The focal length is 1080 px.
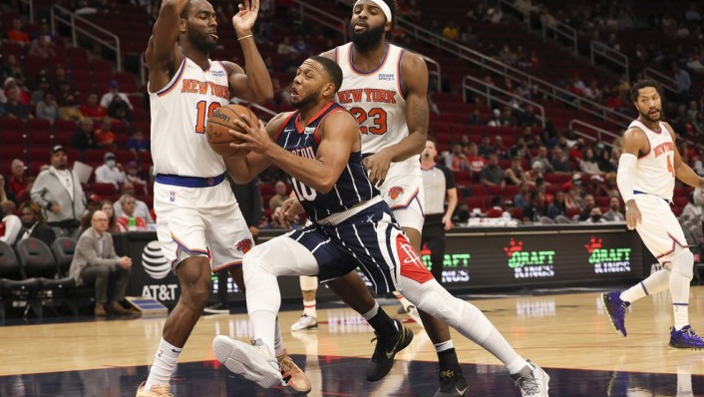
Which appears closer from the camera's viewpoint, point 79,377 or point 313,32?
point 79,377

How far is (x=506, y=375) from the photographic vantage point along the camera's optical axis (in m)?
6.37

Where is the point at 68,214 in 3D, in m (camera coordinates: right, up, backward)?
(-3.58, -0.21, -13.65)

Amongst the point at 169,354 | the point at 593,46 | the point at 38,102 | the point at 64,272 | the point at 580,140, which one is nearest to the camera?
the point at 169,354

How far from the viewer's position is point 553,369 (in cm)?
658

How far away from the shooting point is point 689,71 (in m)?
31.2

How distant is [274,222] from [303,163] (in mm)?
10176

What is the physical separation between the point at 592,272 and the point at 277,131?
13099 mm

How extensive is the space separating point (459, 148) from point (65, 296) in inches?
372

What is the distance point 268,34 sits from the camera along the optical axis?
2335cm

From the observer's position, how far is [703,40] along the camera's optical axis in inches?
1291

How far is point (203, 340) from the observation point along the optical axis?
368 inches

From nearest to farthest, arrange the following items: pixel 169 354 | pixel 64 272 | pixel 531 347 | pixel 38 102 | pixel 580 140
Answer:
pixel 169 354 < pixel 531 347 < pixel 64 272 < pixel 38 102 < pixel 580 140

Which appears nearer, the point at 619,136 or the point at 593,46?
the point at 619,136

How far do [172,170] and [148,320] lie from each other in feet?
22.1

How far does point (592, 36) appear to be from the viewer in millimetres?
31452

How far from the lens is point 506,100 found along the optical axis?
2607 centimetres

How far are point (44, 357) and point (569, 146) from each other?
17.1 m

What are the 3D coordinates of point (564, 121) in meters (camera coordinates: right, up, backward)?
(5.08, 1.85, -25.79)

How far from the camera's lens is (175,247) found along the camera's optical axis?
17.6 feet

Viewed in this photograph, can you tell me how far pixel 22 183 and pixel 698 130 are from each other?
18.9 meters

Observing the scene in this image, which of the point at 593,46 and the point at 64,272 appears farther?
the point at 593,46

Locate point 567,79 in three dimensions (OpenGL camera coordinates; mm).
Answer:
(5709, 3151, -28551)
